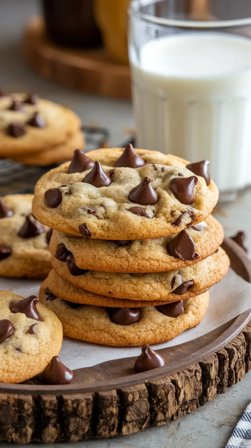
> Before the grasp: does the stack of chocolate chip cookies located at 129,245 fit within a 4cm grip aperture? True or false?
false
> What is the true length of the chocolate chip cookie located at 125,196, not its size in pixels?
roughly 8.4cm
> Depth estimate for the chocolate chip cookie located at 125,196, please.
roughly 41.2cm
